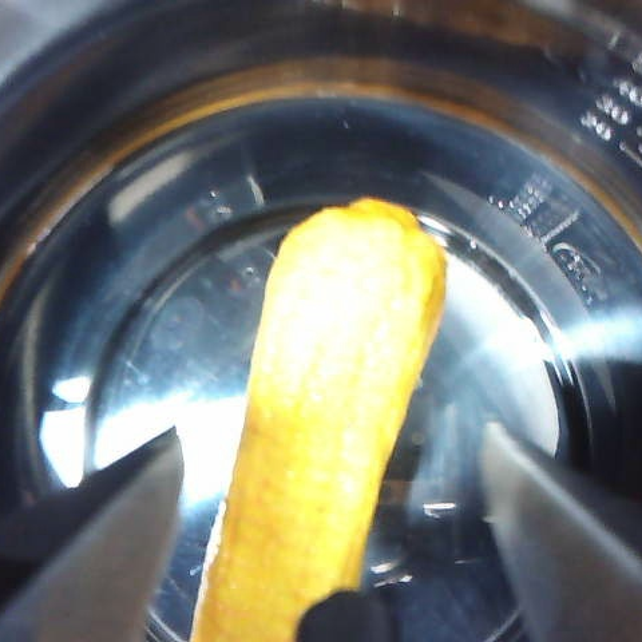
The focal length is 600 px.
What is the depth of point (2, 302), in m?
0.140
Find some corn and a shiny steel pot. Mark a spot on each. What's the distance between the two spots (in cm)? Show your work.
Corn: at (341, 443), depth ≈ 11.7 cm
Shiny steel pot: at (31, 161), depth ≈ 12.8 cm
Offset across the image ≈ 8.7 cm
Depth offset = 12.8 - 11.7 = 1.1 cm
Total distance = sqrt(offset across the image^2 + depth offset^2) = sqrt(8.7^2 + 1.1^2) = 8.8 cm
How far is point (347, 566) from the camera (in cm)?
11.8
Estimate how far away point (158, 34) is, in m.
0.121
